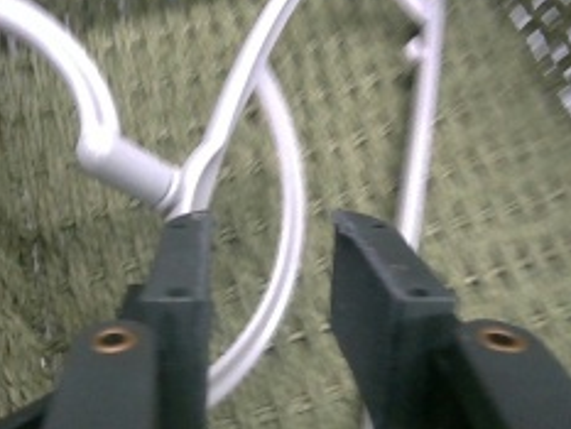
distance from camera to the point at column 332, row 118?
24.4cm
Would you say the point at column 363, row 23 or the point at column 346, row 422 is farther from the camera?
the point at column 363, row 23
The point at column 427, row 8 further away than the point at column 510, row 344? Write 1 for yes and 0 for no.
1
